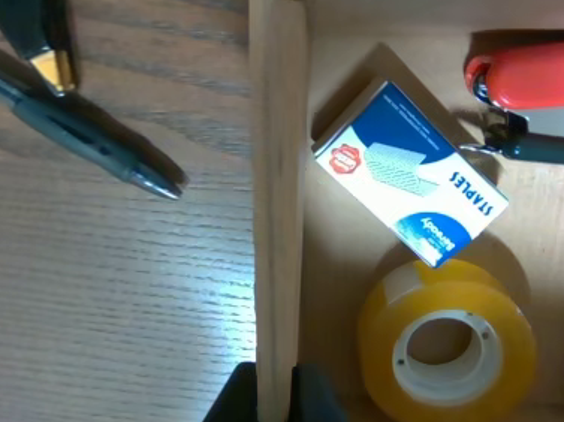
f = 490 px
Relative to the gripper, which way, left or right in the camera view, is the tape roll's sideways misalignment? right
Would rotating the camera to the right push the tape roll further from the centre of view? no
